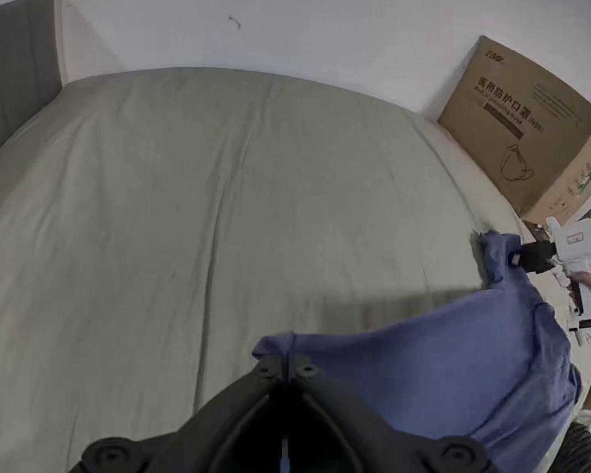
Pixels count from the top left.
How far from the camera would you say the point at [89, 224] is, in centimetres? 22.7cm, roughly.
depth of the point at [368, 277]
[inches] About 11.0in.
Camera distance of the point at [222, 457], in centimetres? Looks like 4.5cm.
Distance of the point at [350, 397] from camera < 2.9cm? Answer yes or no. No.
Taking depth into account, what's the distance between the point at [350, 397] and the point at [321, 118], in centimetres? Somewhere around 57.5cm.
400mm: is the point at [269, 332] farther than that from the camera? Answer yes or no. No.
